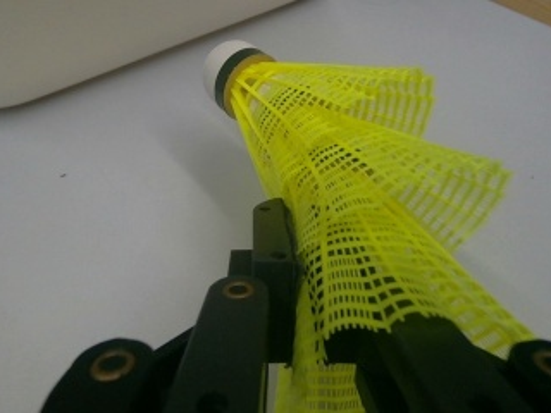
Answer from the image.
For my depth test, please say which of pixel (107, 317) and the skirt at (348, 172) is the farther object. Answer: Pixel (107, 317), it's more distant.
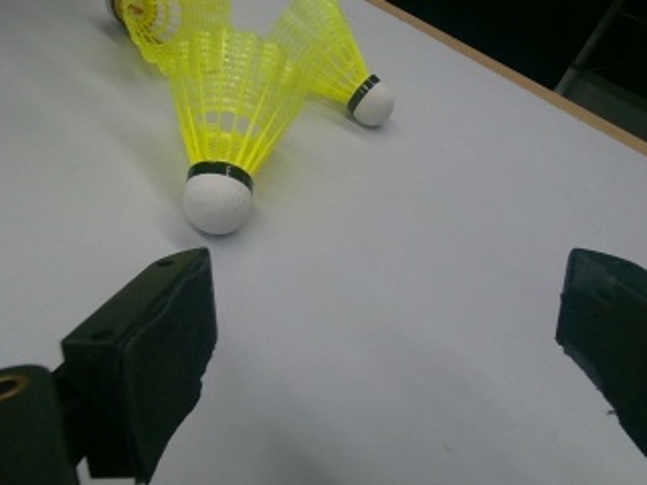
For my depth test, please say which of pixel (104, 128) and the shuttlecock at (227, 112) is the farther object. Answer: Pixel (104, 128), it's more distant.
